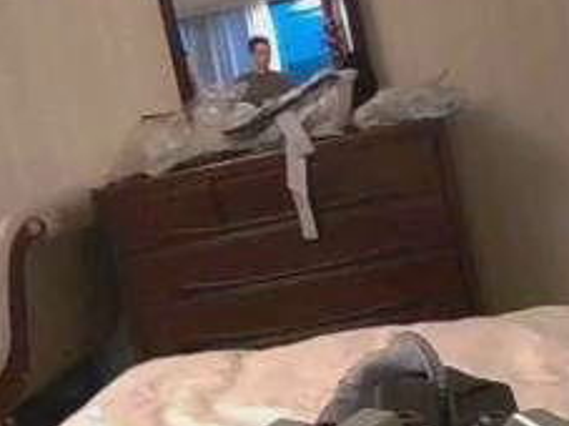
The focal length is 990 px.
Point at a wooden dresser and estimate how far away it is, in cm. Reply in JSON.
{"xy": [216, 266], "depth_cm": 320.6}
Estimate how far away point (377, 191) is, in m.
3.123
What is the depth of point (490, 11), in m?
3.525
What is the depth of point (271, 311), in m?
3.203
